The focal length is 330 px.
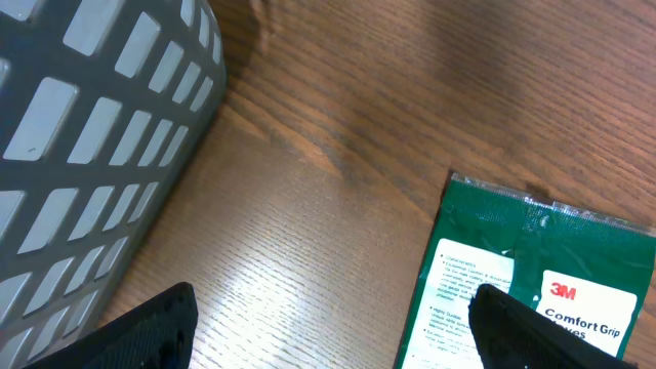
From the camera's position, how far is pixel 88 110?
0.375ft

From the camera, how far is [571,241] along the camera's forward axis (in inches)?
8.39

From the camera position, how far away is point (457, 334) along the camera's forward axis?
0.215 meters

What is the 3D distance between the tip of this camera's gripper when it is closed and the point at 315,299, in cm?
14.6

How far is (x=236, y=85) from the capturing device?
24.0 cm

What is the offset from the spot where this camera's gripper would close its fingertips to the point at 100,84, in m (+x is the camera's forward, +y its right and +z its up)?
(0.020, -0.079, 0.069)

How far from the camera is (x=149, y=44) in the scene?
13.0 centimetres

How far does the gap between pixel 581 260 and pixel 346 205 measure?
155mm

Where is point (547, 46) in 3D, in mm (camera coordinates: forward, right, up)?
(231, 152, 97)

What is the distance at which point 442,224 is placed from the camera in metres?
0.224

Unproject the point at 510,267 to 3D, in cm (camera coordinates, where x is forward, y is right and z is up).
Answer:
(21.5, 11.7, -5.3)

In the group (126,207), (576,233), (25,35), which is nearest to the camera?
(25,35)

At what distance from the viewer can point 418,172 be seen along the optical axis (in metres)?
0.232

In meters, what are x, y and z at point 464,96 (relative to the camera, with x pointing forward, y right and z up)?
(0.232, 0.094, 0.062)

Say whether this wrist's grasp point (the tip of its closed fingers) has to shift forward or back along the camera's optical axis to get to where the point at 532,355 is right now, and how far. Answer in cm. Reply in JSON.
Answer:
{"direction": "back", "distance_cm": 2.7}

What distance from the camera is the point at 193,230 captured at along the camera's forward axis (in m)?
0.239

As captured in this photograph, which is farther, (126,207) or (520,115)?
(520,115)

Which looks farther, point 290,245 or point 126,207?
point 290,245

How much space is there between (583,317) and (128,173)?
27.7 centimetres

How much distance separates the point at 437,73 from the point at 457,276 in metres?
0.140

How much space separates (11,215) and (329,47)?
0.653ft

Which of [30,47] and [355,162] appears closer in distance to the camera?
[30,47]

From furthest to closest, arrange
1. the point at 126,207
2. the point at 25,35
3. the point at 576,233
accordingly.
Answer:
the point at 576,233 → the point at 126,207 → the point at 25,35

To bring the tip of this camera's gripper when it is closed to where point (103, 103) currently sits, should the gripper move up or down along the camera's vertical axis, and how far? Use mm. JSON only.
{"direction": "up", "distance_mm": 64}

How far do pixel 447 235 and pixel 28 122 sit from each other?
215 mm

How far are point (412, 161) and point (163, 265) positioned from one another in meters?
0.193

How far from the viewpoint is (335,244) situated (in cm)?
23.4
